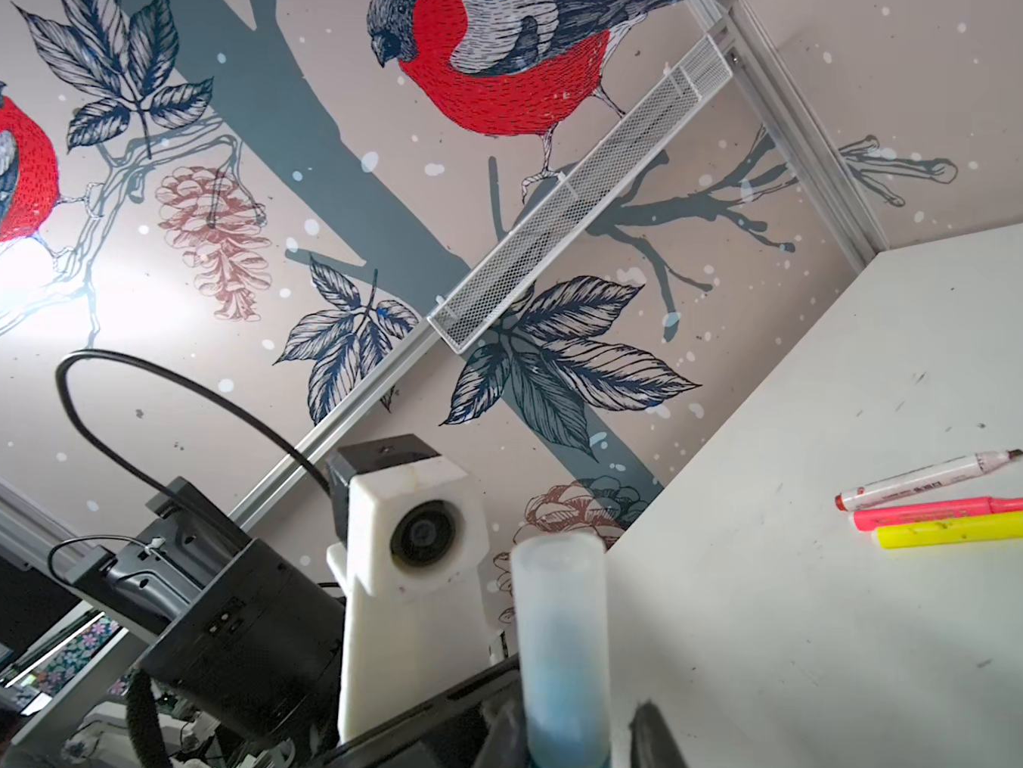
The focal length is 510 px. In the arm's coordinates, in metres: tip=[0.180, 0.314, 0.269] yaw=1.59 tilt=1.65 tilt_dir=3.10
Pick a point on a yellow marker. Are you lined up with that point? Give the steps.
Yellow marker: at (1015, 525)
Going straight down, the gripper lands: below the picture
Offset right in the picture ~ 0.163 m
Offset up in the picture ~ 0.211 m
Picture right, in the arm's axes = (cos(yaw), sin(yaw)) = (cos(1.59), sin(1.59)) = (-0.019, 1.000)
Picture up, in the arm's axes = (-sin(yaw), cos(yaw)) = (-1.000, -0.019)
Move = offset right * picture right + offset up * picture up = 0.163 * (-0.019, 1.000) + 0.211 * (-1.000, -0.019) = (-0.214, 0.159) m
Target = tip + move = (0.180, 0.314) + (-0.214, 0.159) = (-0.034, 0.473) m
Distance to move = sqrt((-0.214)**2 + 0.159**2) = 0.267 m
Lined up (within 0.02 m)? 0.267 >= 0.02, so no
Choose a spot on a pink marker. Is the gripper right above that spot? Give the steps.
Pink marker: at (868, 518)
Going straight down, the gripper lands: below the picture
Offset right in the picture ~ 0.103 m
Offset up in the picture ~ 0.284 m
Picture right, in the arm's axes = (cos(yaw), sin(yaw)) = (cos(1.59), sin(1.59)) = (-0.019, 1.000)
Picture up, in the arm's axes = (-sin(yaw), cos(yaw)) = (-1.000, -0.019)
Move = offset right * picture right + offset up * picture up = 0.103 * (-0.019, 1.000) + 0.284 * (-1.000, -0.019) = (-0.286, 0.098) m
Target = tip + move = (0.180, 0.314) + (-0.286, 0.098) = (-0.106, 0.412) m
Distance to move = sqrt((-0.286)**2 + 0.098**2) = 0.302 m
Lined up (within 0.02 m)? 0.302 >= 0.02, so no
